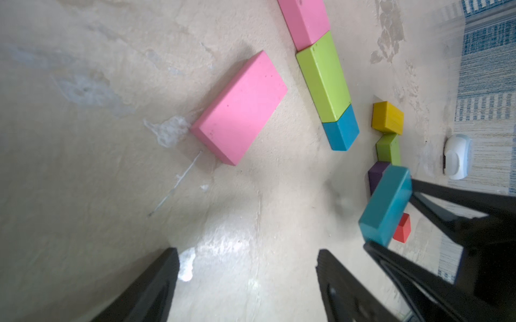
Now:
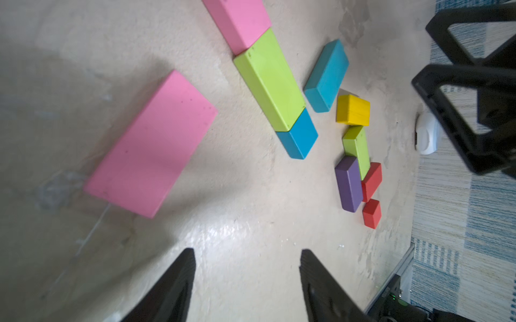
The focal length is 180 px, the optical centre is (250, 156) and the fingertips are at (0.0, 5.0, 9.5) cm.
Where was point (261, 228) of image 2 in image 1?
[304, 210]
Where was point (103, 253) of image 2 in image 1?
[191, 191]
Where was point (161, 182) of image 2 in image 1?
[245, 138]
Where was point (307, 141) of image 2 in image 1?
[350, 134]
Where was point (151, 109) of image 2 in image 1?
[246, 76]
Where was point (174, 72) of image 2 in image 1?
[262, 52]
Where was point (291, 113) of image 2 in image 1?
[340, 105]
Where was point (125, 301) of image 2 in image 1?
[199, 240]
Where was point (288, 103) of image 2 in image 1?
[338, 97]
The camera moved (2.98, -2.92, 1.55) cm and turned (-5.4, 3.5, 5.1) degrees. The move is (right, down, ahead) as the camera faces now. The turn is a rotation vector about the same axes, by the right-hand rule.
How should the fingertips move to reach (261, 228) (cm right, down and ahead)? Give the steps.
Same point in image 1: (304, 210)
Lens distortion: small
With the camera's turn undone = (304, 210) rotated by (5.4, -3.5, -5.1) degrees = (295, 187)
Shift in y = 187 - 228 = -41 px
Pixels from centre = 187 - 156 = 31 px
Depth = (focal length × move down - pixels from centre × move ahead) / shift = (180 × (-2.92) - 31 × 1.55) / (-41) = (-525.6 - 48.05) / (-41) = -573.65 / (-41) = 14.0 cm
Right of the camera ≈ 0.9 cm
Down from the camera ≈ 5.2 cm
From the fingertips = (right, down, depth) - fingertips = (0.9, 5.2, 14.0) - (0.0, 5.0, 9.5) = (0.9, 0.2, 4.5) cm
Is that point where the fingertips would close? no
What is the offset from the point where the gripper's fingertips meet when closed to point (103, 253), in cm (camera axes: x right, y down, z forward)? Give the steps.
Same point in image 1: (191, 191)
Lens distortion: small
With the camera's turn undone = (191, 191) rotated by (5.4, -3.5, -5.1) degrees = (182, 180)
Shift in x = 182 - 103 = 79 px
Pixels from centre = 182 - 250 = -68 px
Depth = (focal length × move right - pixels from centre × move ahead) / shift = (180 × 2.98 - (-68) × 1.55) / 79 = (536.4 - (-105.4)) / 79 = 641.8 / 79 = 8.1 cm
Right of the camera ≈ -6.6 cm
Down from the camera ≈ 4.1 cm
From the fingertips = (right, down, depth) - fingertips = (-6.6, 4.1, 8.1) - (0.0, 5.0, 9.5) = (-6.6, -0.9, -1.4) cm
Is that point where the fingertips would close? no
